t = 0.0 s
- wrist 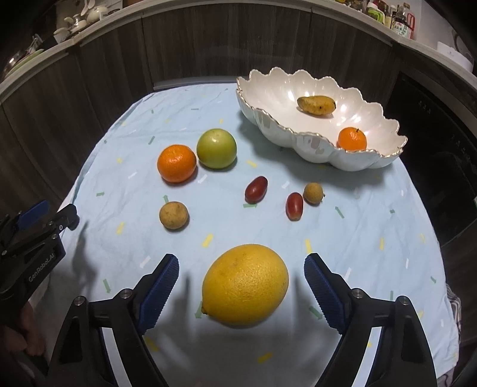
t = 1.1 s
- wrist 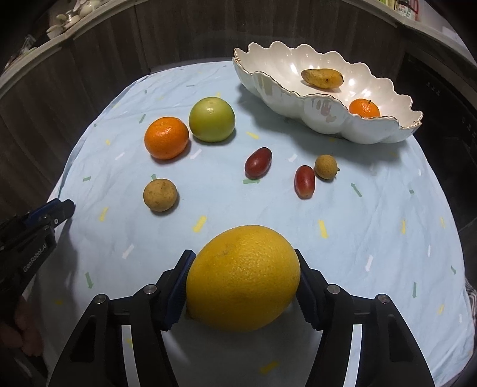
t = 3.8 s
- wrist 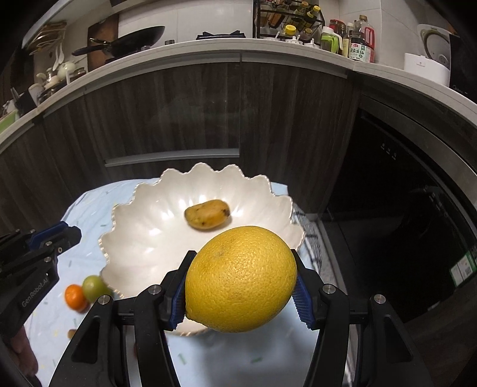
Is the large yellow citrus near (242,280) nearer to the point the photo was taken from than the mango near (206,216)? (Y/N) Y
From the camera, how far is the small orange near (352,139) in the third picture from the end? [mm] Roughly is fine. 213 mm
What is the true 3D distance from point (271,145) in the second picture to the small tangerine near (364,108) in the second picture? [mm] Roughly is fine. 139 mm
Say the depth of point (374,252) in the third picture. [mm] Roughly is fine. 447 mm
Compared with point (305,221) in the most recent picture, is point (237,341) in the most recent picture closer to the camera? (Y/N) Y
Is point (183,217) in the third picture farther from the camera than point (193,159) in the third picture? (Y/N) N
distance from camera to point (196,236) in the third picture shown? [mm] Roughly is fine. 290 mm
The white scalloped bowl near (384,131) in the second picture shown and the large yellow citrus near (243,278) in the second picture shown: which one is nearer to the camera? the large yellow citrus
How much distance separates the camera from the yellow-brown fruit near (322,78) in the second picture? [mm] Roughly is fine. 222 mm
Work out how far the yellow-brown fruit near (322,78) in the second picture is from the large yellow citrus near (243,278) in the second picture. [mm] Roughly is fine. 306 mm
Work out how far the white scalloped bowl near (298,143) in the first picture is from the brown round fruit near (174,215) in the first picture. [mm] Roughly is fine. 141 mm
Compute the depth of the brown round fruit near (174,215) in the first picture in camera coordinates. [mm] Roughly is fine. 155 mm
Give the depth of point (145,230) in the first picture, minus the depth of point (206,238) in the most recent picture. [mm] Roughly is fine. -120 mm
